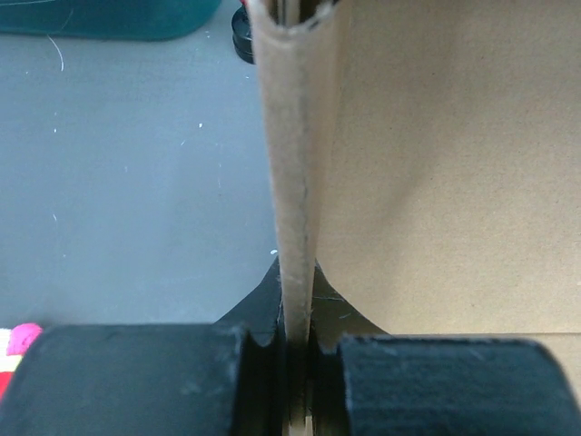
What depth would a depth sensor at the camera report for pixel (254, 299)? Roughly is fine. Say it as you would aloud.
Ninety-seven millimetres

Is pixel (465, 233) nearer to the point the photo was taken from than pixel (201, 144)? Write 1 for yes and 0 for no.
1

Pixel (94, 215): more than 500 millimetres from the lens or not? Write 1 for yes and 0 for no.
0

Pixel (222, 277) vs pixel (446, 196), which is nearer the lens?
Pixel (446, 196)

